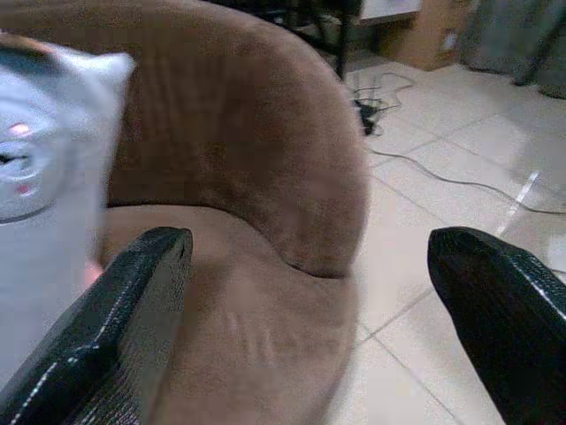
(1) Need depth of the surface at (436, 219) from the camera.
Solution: 122.2 centimeters
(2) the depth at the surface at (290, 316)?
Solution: 52.5 centimeters
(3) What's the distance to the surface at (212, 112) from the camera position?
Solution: 63.6 centimeters
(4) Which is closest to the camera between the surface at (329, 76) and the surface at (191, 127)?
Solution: the surface at (329, 76)
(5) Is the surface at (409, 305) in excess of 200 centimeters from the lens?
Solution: no
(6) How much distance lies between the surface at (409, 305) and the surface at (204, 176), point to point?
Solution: 64.0 centimeters
